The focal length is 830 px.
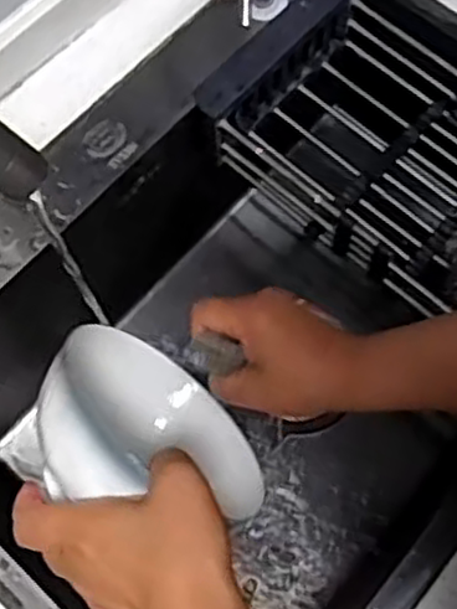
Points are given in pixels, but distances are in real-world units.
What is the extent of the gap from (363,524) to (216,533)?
401mm

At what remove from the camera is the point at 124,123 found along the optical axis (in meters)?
0.682

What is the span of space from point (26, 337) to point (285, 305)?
458 mm

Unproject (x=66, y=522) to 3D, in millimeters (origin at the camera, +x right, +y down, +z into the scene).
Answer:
(-78, 106, 416)

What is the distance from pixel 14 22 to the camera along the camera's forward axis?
25.87 inches

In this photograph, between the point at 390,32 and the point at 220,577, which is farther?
the point at 390,32

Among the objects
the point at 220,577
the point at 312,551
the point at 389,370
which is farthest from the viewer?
the point at 312,551

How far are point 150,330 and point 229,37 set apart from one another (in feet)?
0.974

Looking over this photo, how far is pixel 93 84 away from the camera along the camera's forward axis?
69.0cm

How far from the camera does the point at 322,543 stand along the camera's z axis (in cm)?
75.6

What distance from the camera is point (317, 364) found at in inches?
18.89

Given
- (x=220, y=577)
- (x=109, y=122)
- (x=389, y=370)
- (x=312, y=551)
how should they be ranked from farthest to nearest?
(x=312, y=551) > (x=109, y=122) > (x=389, y=370) > (x=220, y=577)

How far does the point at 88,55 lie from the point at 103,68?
2.2 cm

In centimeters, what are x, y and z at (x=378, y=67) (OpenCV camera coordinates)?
(14.1, -22.4, 76.2)

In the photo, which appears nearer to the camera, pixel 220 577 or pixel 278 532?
pixel 220 577

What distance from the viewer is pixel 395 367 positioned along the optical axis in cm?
46.2

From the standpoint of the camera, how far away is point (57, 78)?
0.693m

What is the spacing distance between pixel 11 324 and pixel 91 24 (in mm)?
330

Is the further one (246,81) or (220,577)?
(246,81)

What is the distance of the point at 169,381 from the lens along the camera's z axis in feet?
1.809

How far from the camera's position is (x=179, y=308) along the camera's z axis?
2.747 ft

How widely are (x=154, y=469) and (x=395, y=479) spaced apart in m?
0.417

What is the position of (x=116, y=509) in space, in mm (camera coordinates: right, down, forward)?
(-54, 98, 409)
